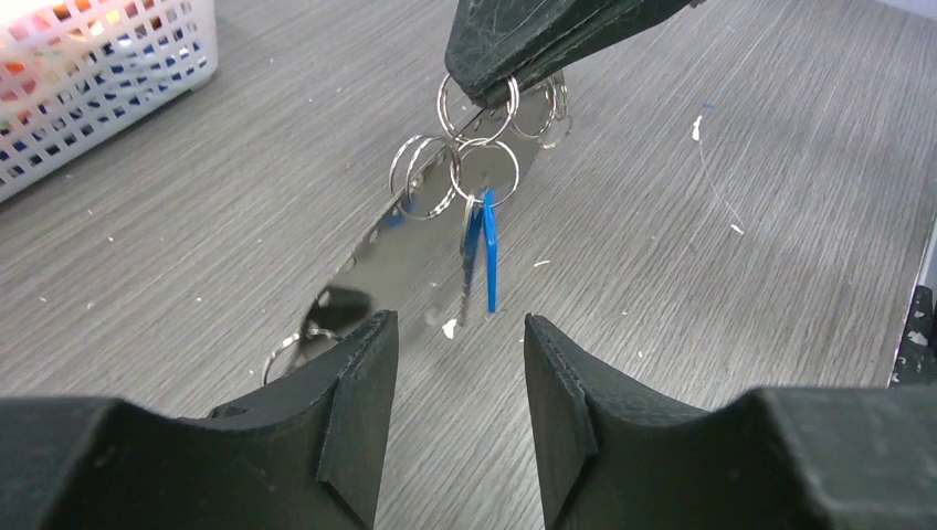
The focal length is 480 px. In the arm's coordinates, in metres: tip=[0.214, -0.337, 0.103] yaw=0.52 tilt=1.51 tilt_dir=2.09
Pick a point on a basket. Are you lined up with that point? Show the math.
Basket: pixel (102, 57)
Going straight down, the gripper lands at: (457, 418)
Gap right in the picture ≈ -0.197 m
Gap up in the picture ≈ 0.169 m
Picture right, in the arm's axes = (cos(yaw), sin(yaw)) = (cos(0.52), sin(0.52)) = (0.868, 0.497)
Picture up, in the arm's axes = (-sin(yaw), cos(yaw)) = (-0.497, 0.868)
Move = gap right × picture right + gap up × picture up = -0.197 × (0.868, 0.497) + 0.169 × (-0.497, 0.868) = (-0.255, 0.049) m
New position = tip + move = (0.214, -0.337) + (-0.255, 0.049) = (-0.041, -0.288) m
Distance to move = √((-0.255)² + 0.049²) = 0.260 m
Lined up (within 0.02 m)? 0.260 ≥ 0.02, so no
